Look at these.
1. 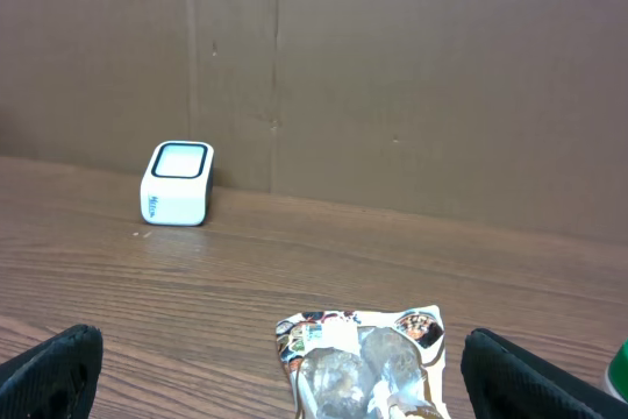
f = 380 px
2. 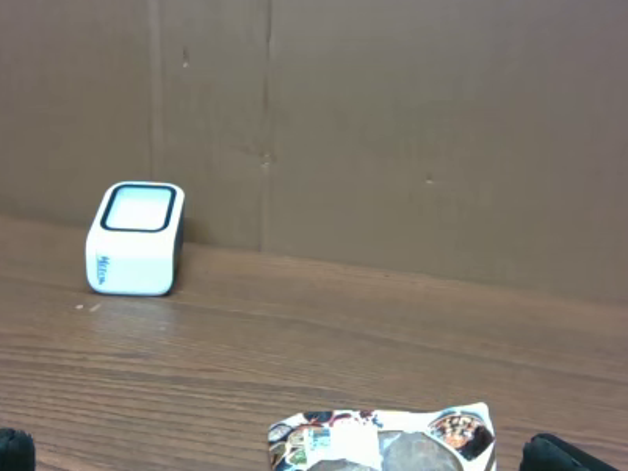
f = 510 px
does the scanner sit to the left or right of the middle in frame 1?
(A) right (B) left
B
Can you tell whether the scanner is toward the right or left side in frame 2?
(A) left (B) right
A
